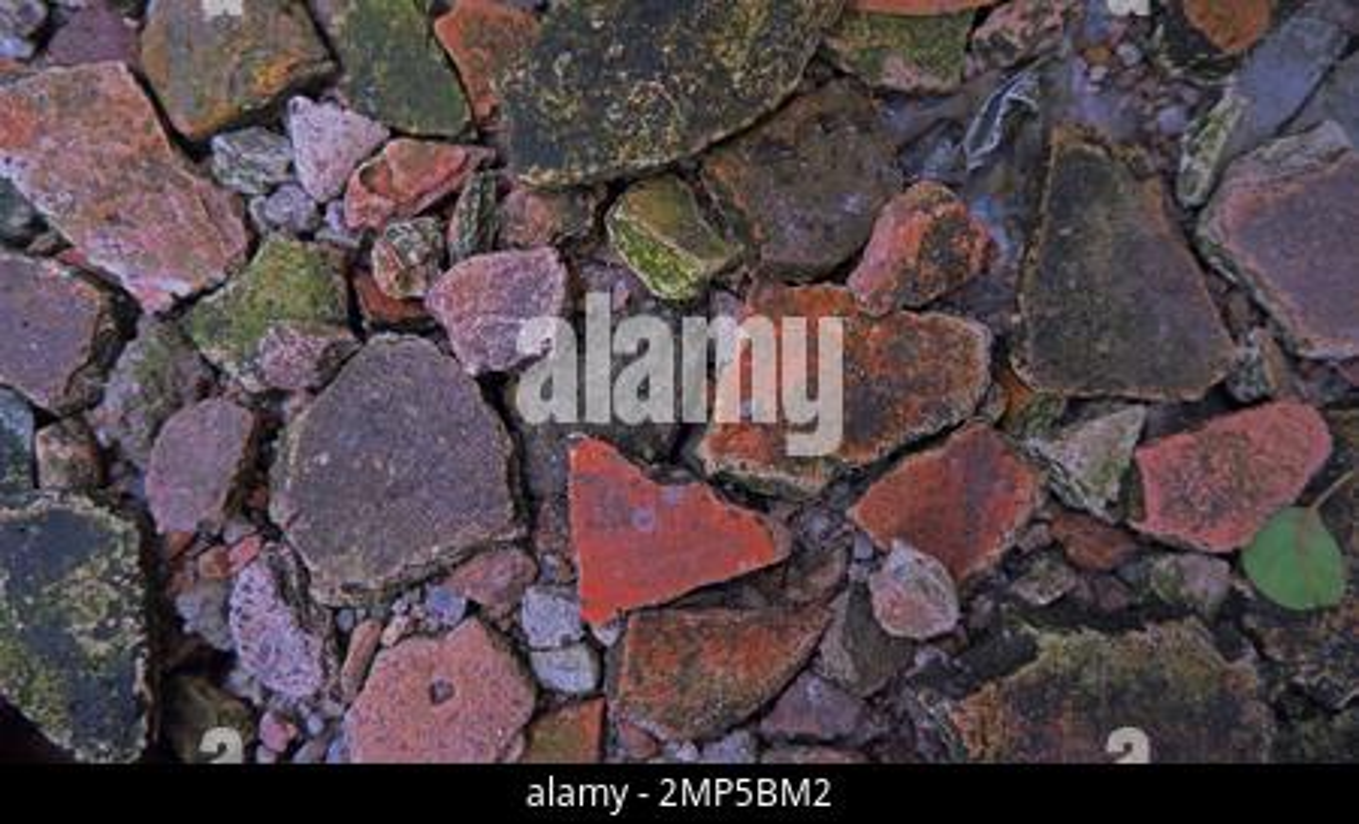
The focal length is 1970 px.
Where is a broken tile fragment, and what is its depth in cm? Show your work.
Location: (1121, 698)
Edge pixels: (952, 713), (1260, 695)
Apparent size = √((1260 - 952)² + (713 - 695)²) = 309 px
Actual size ≈ 10.7 cm
Distance = focal length · actual size / apparent size = 1970 · 10.7 / 309 = 68.2 cm
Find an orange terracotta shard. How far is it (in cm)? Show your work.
Location: (656, 535)
Edge pixels: (572, 520), (786, 556)
Apparent size = √((786 - 572)² + (556 - 520)²) = 217 px
Actual size ≈ 7.7 cm
Distance = focal length · actual size / apparent size = 1970 · 7.7 / 217 = 69.9 cm
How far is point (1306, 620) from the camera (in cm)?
68.9
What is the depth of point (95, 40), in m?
0.741
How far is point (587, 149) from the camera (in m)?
0.687
